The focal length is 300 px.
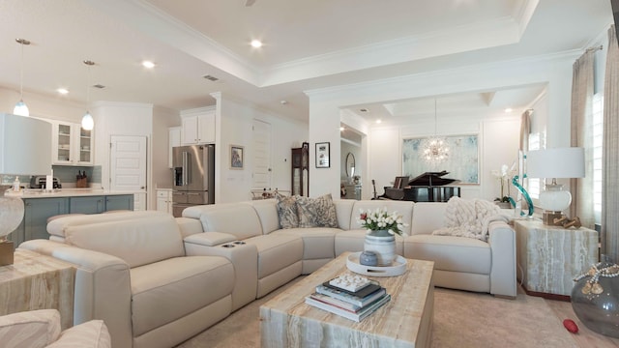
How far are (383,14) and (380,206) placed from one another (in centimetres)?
215

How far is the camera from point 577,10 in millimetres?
2670

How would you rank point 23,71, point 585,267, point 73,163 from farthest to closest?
point 73,163
point 23,71
point 585,267

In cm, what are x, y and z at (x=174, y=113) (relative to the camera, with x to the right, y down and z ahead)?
(-300, -135, 675)

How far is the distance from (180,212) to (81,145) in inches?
97.2

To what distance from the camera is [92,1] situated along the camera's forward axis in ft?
8.61

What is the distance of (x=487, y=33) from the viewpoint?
11.4 feet

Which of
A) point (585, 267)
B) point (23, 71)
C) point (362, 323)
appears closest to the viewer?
point (362, 323)

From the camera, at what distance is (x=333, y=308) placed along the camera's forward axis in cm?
144

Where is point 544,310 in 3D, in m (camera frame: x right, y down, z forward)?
(1.91, 1.12, 2.47)

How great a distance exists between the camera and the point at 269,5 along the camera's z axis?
120 inches

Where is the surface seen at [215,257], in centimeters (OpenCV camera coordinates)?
(-72, 64, 231)

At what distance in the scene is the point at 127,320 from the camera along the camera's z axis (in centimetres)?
163

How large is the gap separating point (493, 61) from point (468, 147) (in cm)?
374

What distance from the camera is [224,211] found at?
318 centimetres

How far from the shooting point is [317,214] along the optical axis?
3836 millimetres

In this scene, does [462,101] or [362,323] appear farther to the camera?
[462,101]

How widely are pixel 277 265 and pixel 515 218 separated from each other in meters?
2.67

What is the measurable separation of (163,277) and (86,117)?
3.63m

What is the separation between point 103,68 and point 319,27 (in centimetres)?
302

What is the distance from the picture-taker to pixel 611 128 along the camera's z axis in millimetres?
2588

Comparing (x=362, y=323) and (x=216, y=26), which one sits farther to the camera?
(x=216, y=26)
